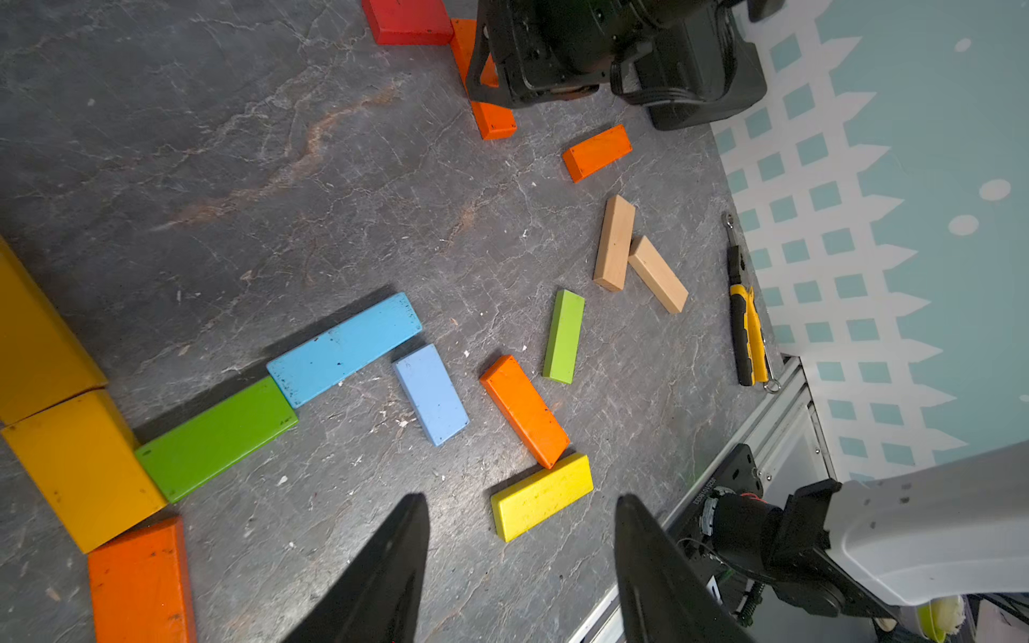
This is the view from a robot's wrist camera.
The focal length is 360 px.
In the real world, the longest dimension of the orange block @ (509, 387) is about 3.6 inches.
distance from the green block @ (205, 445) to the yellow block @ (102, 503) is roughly 1.5 inches
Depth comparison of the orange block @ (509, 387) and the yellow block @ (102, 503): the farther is the orange block.
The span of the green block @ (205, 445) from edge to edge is 1.1 inches.
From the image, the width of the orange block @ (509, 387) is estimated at 1.2 inches.
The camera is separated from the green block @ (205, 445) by 7.1 inches.
